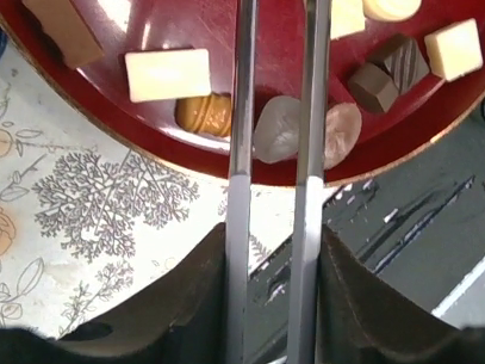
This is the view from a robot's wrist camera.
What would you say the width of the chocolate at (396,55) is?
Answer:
2.7cm, roughly.
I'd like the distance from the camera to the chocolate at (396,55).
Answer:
The depth is 27.0cm.
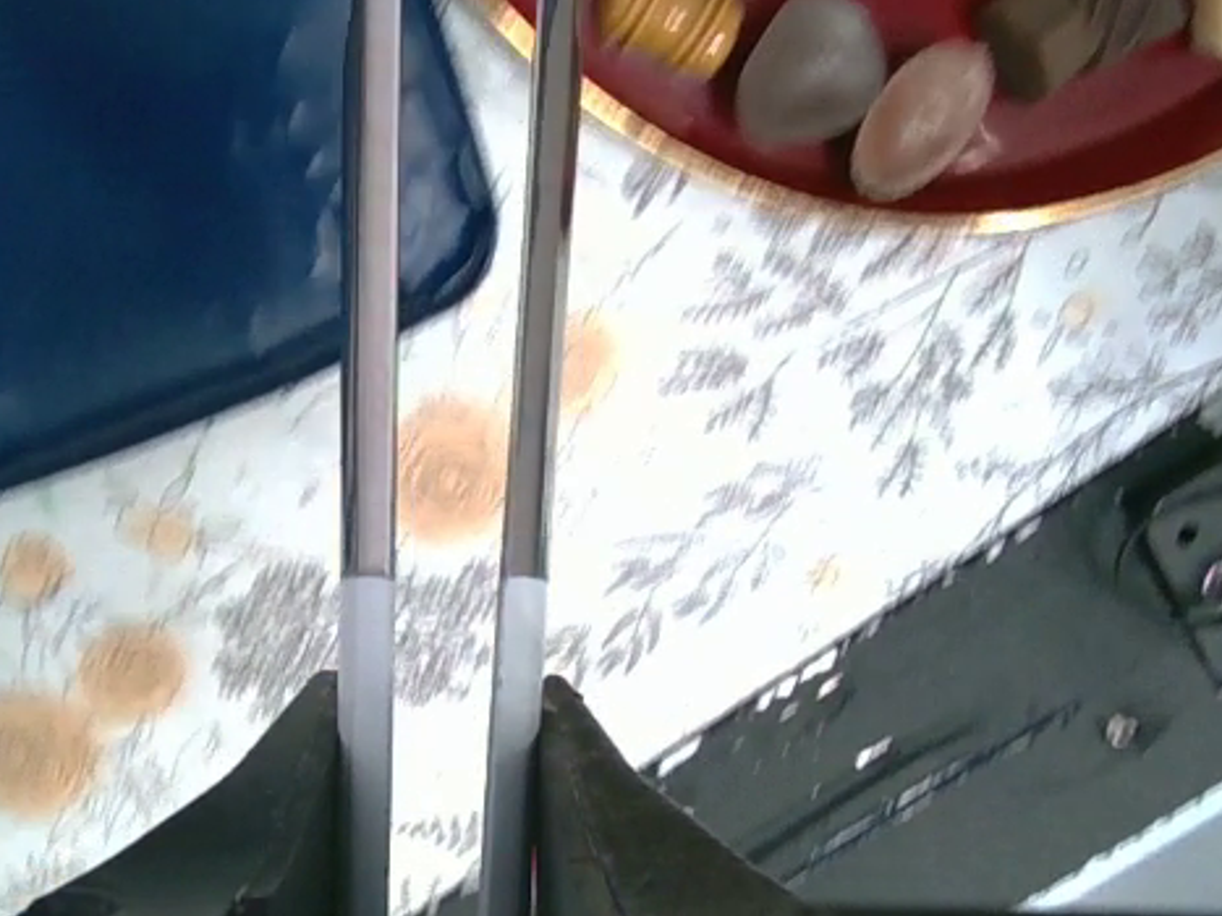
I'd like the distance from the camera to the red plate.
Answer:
The depth is 28.3cm.
